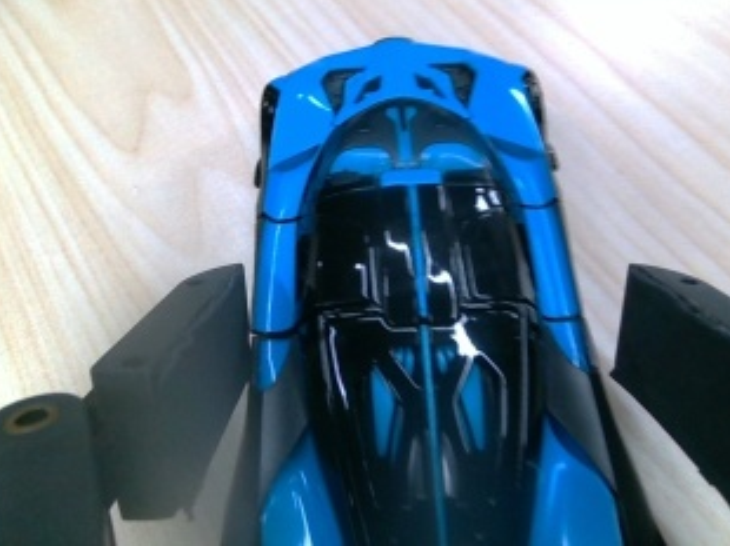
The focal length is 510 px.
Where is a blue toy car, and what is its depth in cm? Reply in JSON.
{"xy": [427, 380], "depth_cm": 8.1}
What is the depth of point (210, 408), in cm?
7.7
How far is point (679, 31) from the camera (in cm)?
16.0
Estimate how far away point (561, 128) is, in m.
0.144
